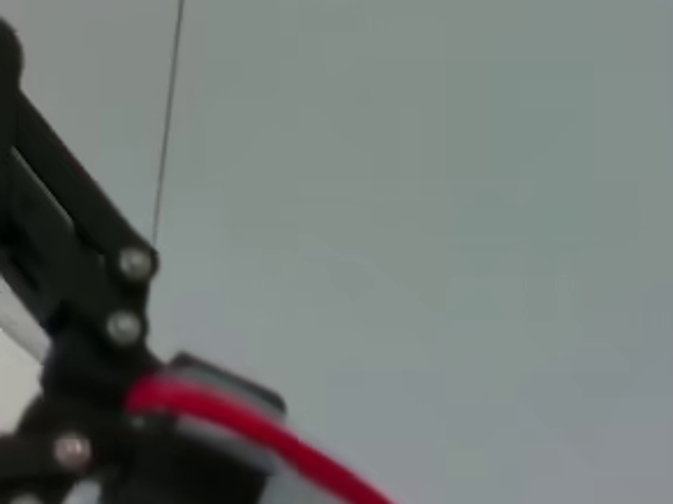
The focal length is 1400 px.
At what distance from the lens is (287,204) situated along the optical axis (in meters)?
0.534

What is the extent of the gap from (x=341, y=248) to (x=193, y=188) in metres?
0.097

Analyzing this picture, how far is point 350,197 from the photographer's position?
505 mm

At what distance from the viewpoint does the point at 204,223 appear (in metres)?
0.582

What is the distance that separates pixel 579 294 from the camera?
427mm

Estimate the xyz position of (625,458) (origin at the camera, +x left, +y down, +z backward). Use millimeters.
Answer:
(-86, 61, -425)

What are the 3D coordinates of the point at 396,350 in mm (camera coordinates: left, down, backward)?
(-21, 35, -500)

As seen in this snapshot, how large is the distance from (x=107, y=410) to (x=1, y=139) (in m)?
0.032

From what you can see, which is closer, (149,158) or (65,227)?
(65,227)

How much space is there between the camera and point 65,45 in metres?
0.648

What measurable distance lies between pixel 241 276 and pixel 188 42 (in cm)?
9.9

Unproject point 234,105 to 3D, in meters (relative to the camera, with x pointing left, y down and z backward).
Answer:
(0.040, -0.058, -0.551)

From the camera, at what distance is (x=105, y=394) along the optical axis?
152 millimetres

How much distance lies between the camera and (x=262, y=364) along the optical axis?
0.565 meters

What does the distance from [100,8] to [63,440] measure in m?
0.495

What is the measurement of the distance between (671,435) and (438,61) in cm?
13.9

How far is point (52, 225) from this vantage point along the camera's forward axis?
0.514 ft

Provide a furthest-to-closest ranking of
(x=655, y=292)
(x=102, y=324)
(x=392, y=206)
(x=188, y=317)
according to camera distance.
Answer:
1. (x=188, y=317)
2. (x=392, y=206)
3. (x=655, y=292)
4. (x=102, y=324)

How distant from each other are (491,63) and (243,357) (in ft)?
0.625

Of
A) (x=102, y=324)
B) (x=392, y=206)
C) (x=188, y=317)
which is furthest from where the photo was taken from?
(x=188, y=317)

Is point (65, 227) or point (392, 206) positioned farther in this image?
point (392, 206)

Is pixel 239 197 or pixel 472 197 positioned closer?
pixel 472 197

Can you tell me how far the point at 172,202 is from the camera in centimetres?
59.8
